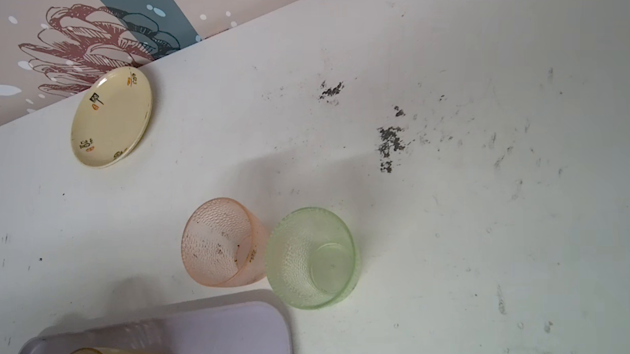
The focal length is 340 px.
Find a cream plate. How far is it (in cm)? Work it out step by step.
Pixel: (110, 121)
Opposite edges: (87, 166), (136, 69)
Size in the image = √((136 − 87)² + (166 − 69)²) = 109 px
Real size ≈ 15.0 cm
Depth = focal length × real size / size in the image = 340 × 15.0 / 109 = 46.8 cm
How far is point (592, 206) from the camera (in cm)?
27.0
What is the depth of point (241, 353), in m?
0.343
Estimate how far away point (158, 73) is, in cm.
50.7
